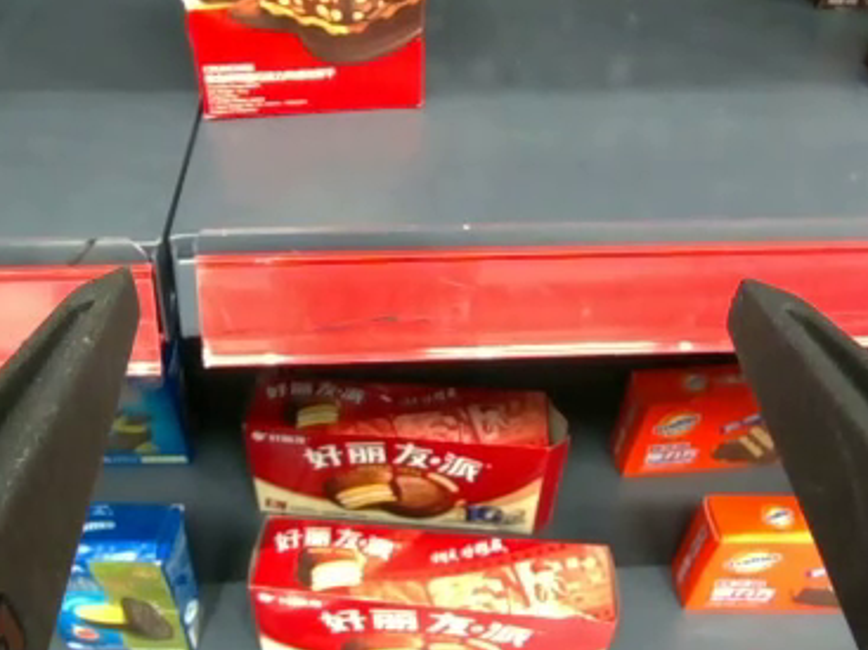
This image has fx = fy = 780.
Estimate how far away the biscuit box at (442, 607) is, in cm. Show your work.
Actual span ~ 22.0 cm
Edges: (252, 589), (616, 625)
Span in the image = sqrt((616 - 252)**2 + (625 - 589)**2) = 366 px
Depth = focal length * actual span / span in the image = 780 * 22.0 / 366 = 46.9 cm
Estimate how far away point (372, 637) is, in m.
0.493
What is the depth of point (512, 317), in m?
0.267
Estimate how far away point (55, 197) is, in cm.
27.9
